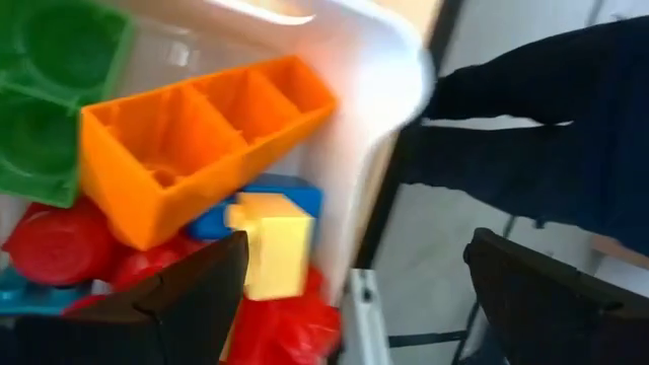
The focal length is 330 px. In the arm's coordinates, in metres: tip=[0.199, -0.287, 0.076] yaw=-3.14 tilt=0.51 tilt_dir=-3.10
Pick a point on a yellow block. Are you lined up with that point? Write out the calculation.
Yellow block: at (274, 243)
Spot straight below the gripper: (298, 198)
Gap right in the image ≈ -0.023 m
Gap up in the image ≈ -0.003 m
Image right, in the arm's axes = (cos(yaw), sin(yaw)) = (cos(-3.14), sin(-3.14)) = (-1.000, -0.002)
Image up, in the arm's axes = (-sin(yaw), cos(yaw)) = (0.002, -1.000)
Move = gap right * image right + gap up * image up = -0.023 * (-1.000, -0.002) + (-0.003) * (0.002, -1.000) = (0.023, 0.003) m
New position = tip + move = (0.199, -0.287) + (0.023, 0.003) = (0.222, -0.284) m
Length of the move = sqrt(0.023^2 + 0.003^2) = 0.023 m
Lined up (within 0.02 m)? 0.023 >= 0.02, so no
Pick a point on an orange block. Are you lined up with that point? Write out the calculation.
Orange block: at (203, 142)
Spot straight below the gripper: (298, 198)
Gap right in the image ≈ -0.041 m
Gap up in the image ≈ 0.033 m
Image right, in the arm's axes = (cos(yaw), sin(yaw)) = (cos(-3.14), sin(-3.14)) = (-1.000, -0.002)
Image up, in the arm's axes = (-sin(yaw), cos(yaw)) = (0.002, -1.000)
Move = gap right * image right + gap up * image up = -0.041 * (-1.000, -0.002) + 0.033 * (0.002, -1.000) = (0.041, -0.033) m
New position = tip + move = (0.199, -0.287) + (0.041, -0.033) = (0.240, -0.320) m
Length of the move = sqrt(0.041^2 + (-0.033)^2) = 0.053 m
Lined up (within 0.02 m)? 0.053 >= 0.02, so no
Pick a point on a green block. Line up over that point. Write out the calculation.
Green block: at (46, 91)
Spot straight below the gripper: (298, 198)
Gap right in the image ≈ -0.081 m
Gap up in the image ≈ 0.049 m
Image right, in the arm's axes = (cos(yaw), sin(yaw)) = (cos(-3.14), sin(-3.14)) = (-1.000, -0.002)
Image up, in the arm's axes = (-sin(yaw), cos(yaw)) = (0.002, -1.000)
Move = gap right * image right + gap up * image up = -0.081 * (-1.000, -0.002) + 0.049 * (0.002, -1.000) = (0.081, -0.049) m
New position = tip + move = (0.199, -0.287) + (0.081, -0.049) = (0.280, -0.336) m
Length of the move = sqrt(0.081^2 + (-0.049)^2) = 0.095 m
Already lined up (within 0.02 m)? 0.095 >= 0.02, so no
